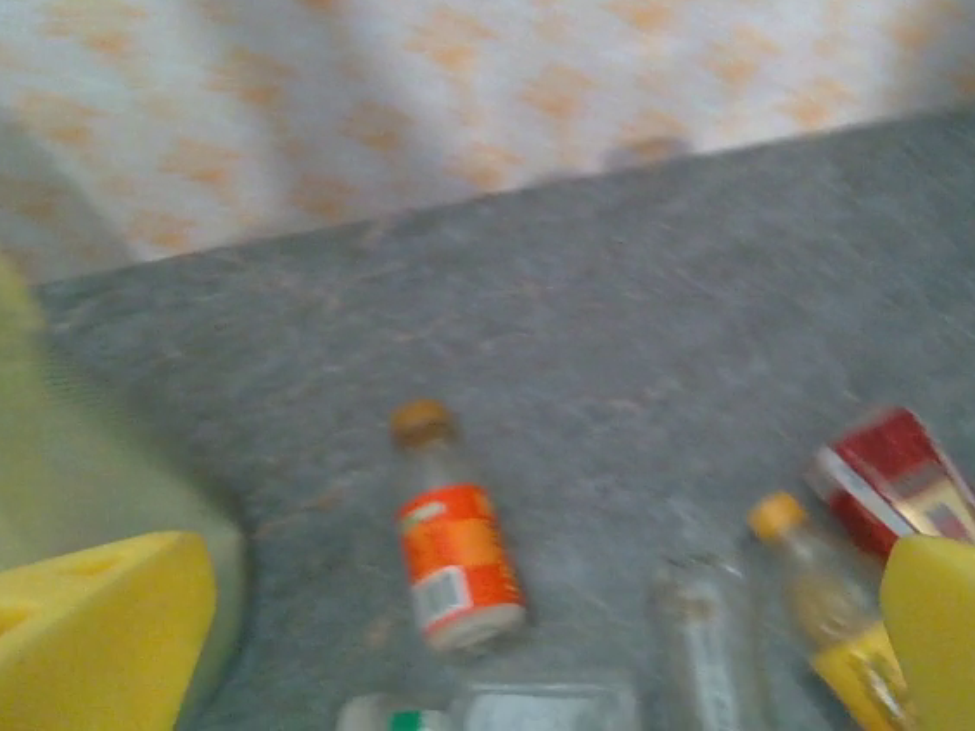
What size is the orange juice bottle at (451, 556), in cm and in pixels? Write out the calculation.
Physical size ≈ 15.8 cm
Opposite edges: (402, 406), (481, 644)
Apparent size = √((481 − 402)² + (644 − 406)²) = 251 px
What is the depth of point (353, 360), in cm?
53.0
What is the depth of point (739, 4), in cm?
48.2
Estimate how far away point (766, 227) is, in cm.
55.0
